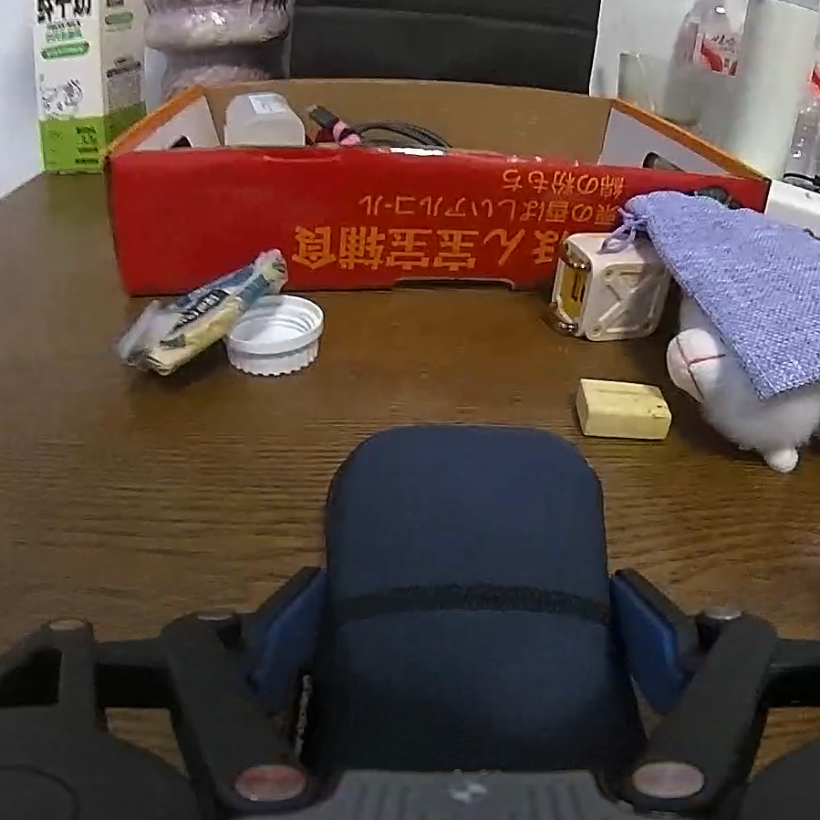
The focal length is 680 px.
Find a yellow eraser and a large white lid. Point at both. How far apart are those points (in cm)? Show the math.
Yellow eraser: at (622, 409), depth ≈ 23.6 cm
Large white lid: at (275, 336), depth ≈ 24.9 cm
Gap across the image ≈ 13.0 cm
Depth gap = 24.9 − 23.6 = 1.3 cm
Total distance = √(gap across the image² + depth gap²) = √(13.0² + 1.3²) = 13.1 cm
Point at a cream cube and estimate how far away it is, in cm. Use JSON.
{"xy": [611, 290], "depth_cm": 28.6}
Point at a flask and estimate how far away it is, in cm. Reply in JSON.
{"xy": [775, 53], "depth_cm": 47.8}
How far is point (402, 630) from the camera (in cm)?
12.4
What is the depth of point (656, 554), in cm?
19.6
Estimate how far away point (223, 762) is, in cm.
6.1
